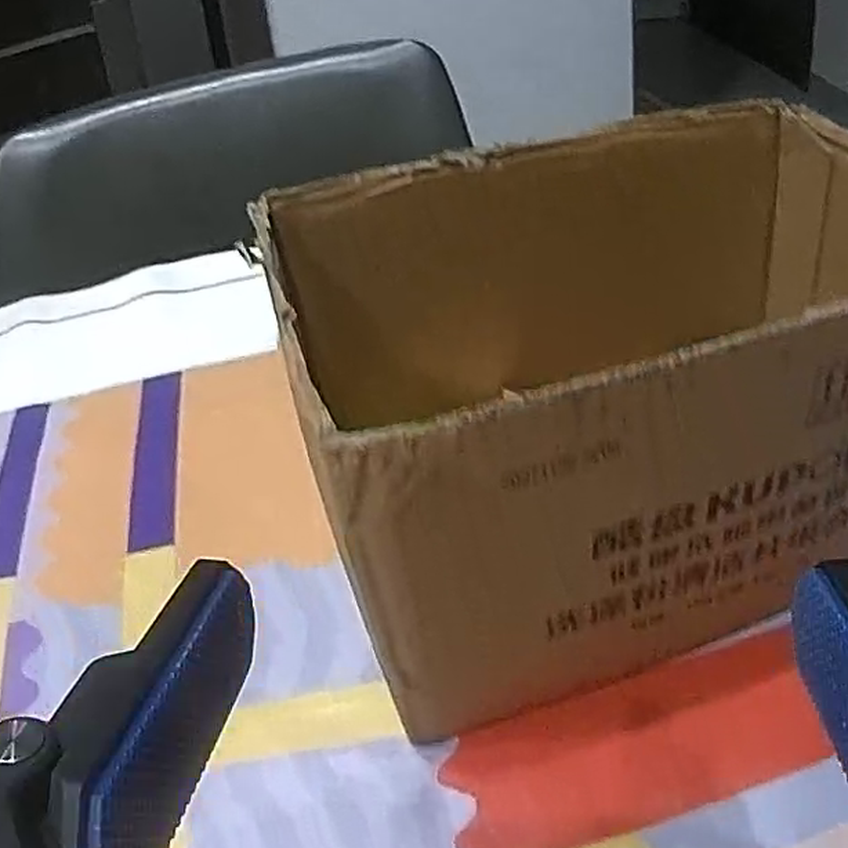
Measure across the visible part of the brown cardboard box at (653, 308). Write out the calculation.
Real size ≈ 20.3 cm
Endpoints: (606, 130), (739, 625)
Apparent size = √((739 − 606)² + (625 − 130)²) = 513 px
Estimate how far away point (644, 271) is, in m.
0.380
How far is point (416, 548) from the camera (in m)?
0.218
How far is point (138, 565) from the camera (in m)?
0.360
